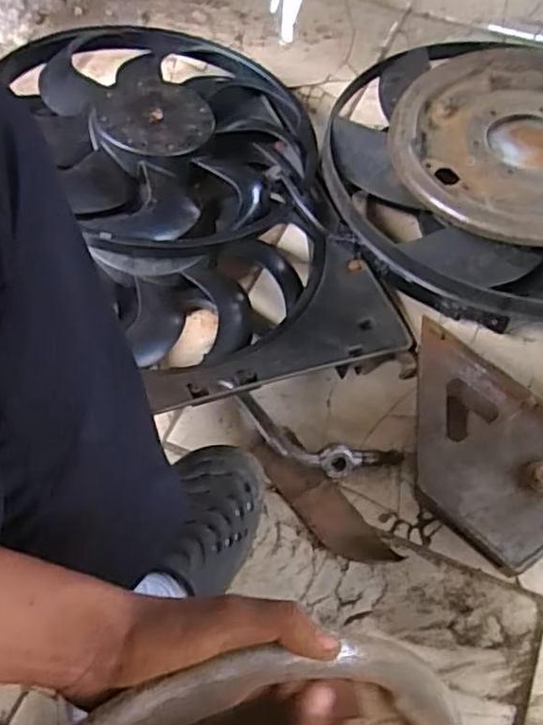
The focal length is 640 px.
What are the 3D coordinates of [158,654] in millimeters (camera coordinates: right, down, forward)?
(-56, 146, 322)

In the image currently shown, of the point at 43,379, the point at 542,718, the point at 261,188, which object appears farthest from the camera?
the point at 261,188

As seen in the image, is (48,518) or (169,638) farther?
(48,518)

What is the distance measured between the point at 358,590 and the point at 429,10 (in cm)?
81.4

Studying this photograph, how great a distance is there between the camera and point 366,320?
26.09 inches

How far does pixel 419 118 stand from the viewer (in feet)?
2.264

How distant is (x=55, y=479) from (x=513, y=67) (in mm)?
653

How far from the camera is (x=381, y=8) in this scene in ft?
3.038

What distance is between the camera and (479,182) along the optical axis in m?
0.645

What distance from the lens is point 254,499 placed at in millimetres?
588

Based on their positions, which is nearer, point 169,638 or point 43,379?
point 169,638

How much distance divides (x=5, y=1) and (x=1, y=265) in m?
0.820

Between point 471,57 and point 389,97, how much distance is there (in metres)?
0.103

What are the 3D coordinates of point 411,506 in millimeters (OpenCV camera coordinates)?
(137, 141, 616)

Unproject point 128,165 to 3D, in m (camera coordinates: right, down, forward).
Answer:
(-0.153, -0.212, 0.698)

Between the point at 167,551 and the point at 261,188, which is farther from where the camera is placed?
the point at 261,188

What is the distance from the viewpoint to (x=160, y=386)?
590mm

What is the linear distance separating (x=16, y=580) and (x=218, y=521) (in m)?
0.261

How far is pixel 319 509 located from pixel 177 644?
1.018 ft

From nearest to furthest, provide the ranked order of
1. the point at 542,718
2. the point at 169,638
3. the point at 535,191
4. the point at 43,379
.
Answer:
1. the point at 169,638
2. the point at 43,379
3. the point at 542,718
4. the point at 535,191

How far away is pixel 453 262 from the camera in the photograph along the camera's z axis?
2.025 ft

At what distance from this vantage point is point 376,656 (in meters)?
0.363

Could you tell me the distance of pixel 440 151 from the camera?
671 mm
